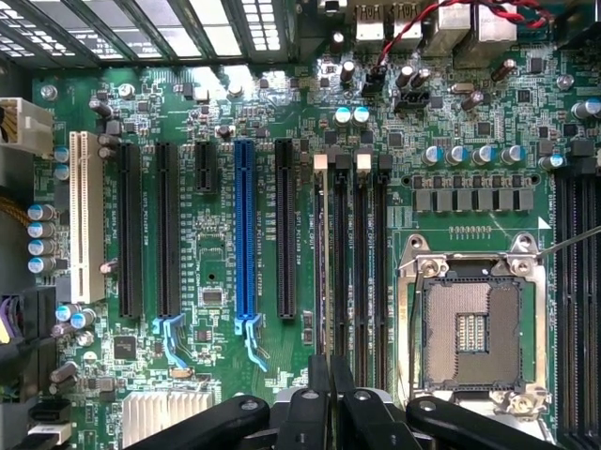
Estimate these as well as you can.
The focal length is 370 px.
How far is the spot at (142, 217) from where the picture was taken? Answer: The depth is 8 inches.
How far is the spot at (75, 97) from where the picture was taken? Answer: The depth is 8 inches.
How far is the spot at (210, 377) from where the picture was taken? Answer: The depth is 8 inches.
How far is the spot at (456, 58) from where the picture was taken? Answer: The depth is 7 inches.
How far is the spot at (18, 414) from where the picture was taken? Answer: The depth is 8 inches.
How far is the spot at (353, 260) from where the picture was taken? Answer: The depth is 8 inches.
